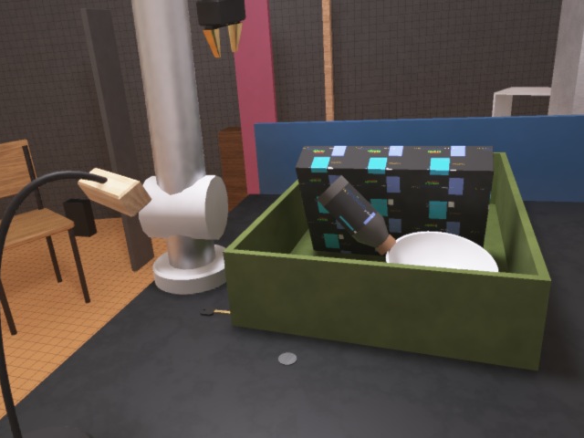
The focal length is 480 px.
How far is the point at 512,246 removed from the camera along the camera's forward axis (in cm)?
78.0

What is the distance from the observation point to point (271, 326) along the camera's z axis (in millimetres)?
680

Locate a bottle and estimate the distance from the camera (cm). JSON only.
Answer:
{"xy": [357, 215], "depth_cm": 68.1}

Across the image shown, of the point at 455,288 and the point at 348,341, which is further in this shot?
the point at 348,341

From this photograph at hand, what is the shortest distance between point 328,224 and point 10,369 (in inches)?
72.01

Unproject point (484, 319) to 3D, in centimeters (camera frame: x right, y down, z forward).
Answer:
(22.8, 12.0, 57.8)

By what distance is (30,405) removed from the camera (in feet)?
1.84

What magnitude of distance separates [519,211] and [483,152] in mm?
105

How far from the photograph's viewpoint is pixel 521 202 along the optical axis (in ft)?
2.54

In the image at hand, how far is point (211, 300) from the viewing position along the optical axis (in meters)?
0.77

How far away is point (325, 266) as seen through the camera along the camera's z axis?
2.029ft

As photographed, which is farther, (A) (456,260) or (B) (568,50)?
(B) (568,50)

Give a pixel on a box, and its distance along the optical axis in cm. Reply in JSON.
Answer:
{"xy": [400, 190], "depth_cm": 76.5}

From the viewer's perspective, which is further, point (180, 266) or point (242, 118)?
point (242, 118)

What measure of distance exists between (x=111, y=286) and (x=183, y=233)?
2093 millimetres

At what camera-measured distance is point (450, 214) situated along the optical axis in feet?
2.54

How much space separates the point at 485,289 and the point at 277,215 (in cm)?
38.1

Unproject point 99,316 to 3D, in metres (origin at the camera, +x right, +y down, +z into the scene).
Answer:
(-0.978, 0.495, 2.365)

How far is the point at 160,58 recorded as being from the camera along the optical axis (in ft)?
2.29
